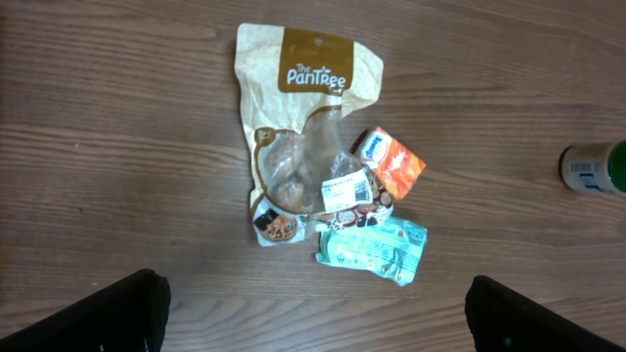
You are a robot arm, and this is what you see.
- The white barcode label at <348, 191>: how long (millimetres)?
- Maybe 48 mm.
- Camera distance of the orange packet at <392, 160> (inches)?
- Depth: 13.7 in.
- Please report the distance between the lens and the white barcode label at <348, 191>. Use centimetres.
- Approximately 30.9 cm.
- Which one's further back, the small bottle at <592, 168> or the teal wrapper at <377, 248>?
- That would be the small bottle.
